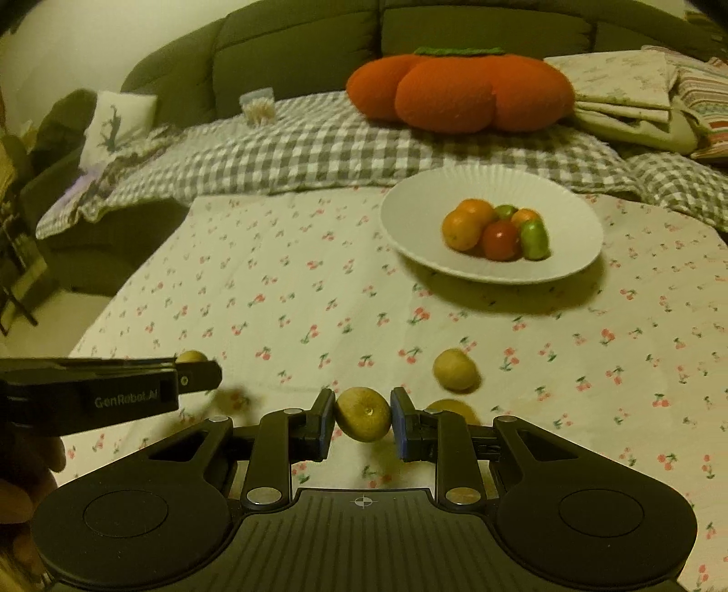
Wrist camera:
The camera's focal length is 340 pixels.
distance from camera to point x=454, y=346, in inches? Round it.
Point x=454, y=346 has a depth from the camera of 9 inches.
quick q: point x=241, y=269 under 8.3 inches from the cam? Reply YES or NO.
NO
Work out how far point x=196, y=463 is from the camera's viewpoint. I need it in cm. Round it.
The distance between the lens and point x=196, y=463 is 6 centimetres.
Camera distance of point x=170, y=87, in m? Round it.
The camera sees point x=170, y=87 at a depth of 0.86 metres.
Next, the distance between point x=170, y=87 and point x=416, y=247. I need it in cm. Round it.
Taking depth into account, point x=170, y=87 and point x=416, y=247 are 121 centimetres apart.
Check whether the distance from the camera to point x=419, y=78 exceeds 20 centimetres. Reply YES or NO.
YES
